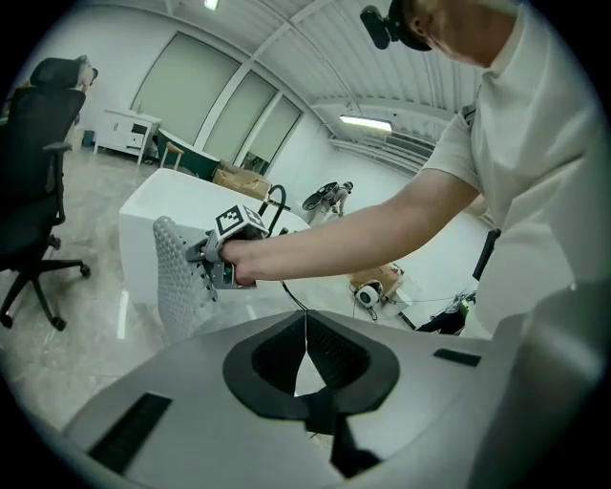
Question: i need the depth for the point at x=407, y=180
In feet, please.
Answer: 8.6 feet.

Question: In this image, is the point at x=303, y=168 over 20 feet away from the camera? Return a boolean.
Answer: False

Question: Distance of the point at x=356, y=200 from the lens? In feet, please.
Answer: 10.9 feet.

Question: More than 4 feet between the camera and the point at x=404, y=273? Return a boolean.
Answer: True

